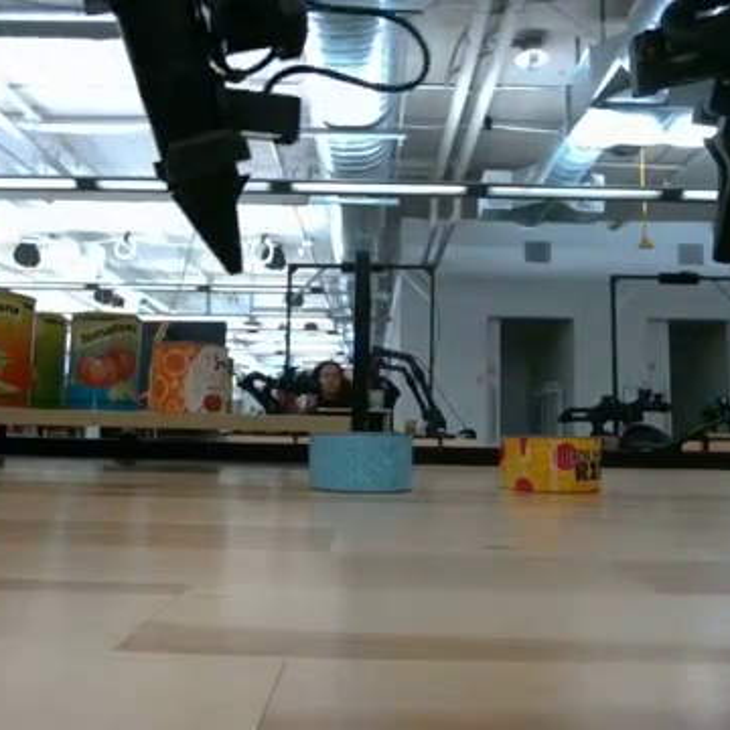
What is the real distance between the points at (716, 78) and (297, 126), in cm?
28.2
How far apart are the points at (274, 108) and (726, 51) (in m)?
0.296
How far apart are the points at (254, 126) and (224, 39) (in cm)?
7.1
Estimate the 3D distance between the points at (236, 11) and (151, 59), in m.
0.070
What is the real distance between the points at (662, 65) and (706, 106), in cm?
10.5
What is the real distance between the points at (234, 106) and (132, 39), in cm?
8.0
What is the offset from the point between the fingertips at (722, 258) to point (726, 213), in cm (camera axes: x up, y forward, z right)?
2.2, -2.0, -0.9
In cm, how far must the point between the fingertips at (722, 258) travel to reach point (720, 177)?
4.8
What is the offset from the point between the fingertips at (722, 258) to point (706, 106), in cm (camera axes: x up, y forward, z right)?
10.1, 2.3, 0.2
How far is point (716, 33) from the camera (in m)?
0.337
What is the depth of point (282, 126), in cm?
49.6
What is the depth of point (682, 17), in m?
0.333
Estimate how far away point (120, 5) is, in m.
0.458
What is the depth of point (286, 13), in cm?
48.6
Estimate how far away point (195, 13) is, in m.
0.474
